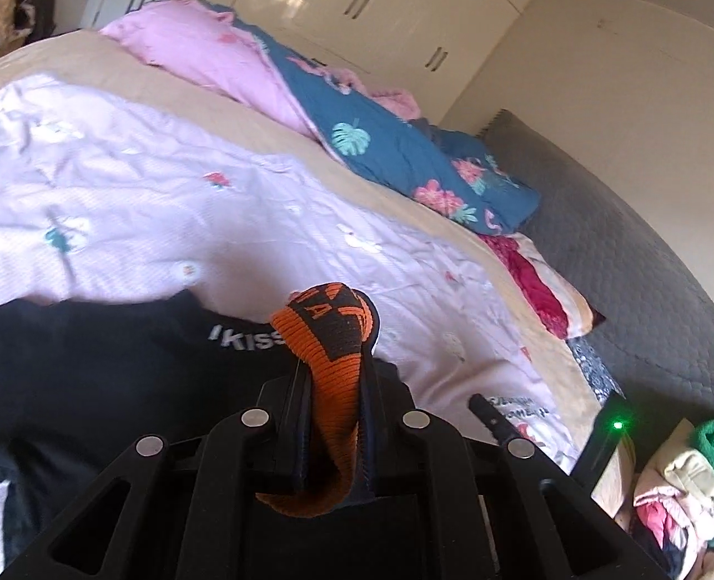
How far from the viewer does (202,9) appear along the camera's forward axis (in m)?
0.822

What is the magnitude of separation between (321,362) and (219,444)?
42 millimetres

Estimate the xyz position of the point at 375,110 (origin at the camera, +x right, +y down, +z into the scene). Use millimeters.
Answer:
(65, -570, 982)

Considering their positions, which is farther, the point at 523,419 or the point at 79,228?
the point at 523,419

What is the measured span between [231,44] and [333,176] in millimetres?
578

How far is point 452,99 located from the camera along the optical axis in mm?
2596

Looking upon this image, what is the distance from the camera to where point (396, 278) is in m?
0.619

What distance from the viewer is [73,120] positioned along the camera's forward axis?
0.347m

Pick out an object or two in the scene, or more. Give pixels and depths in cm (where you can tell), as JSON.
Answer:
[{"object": "small black garment", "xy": [57, 390], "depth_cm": 17.4}, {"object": "pink strawberry-print sheet", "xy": [112, 195], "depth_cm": 33.9}, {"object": "orange ribbed cuff", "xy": [337, 366], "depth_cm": 9.9}, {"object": "grey headboard", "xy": [640, 261]}]

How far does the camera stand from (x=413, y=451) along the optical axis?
2.79 inches

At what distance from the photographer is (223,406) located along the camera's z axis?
269mm

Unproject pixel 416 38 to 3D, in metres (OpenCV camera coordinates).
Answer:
(0.507, -1.953, 2.124)

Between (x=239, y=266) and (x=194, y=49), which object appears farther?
(x=194, y=49)

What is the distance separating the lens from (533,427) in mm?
545

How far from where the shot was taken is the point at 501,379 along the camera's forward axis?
1.917 ft

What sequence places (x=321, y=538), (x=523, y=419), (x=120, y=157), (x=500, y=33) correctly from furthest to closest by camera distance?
1. (x=500, y=33)
2. (x=523, y=419)
3. (x=120, y=157)
4. (x=321, y=538)

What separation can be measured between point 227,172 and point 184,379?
387mm

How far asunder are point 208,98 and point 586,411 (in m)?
1.399
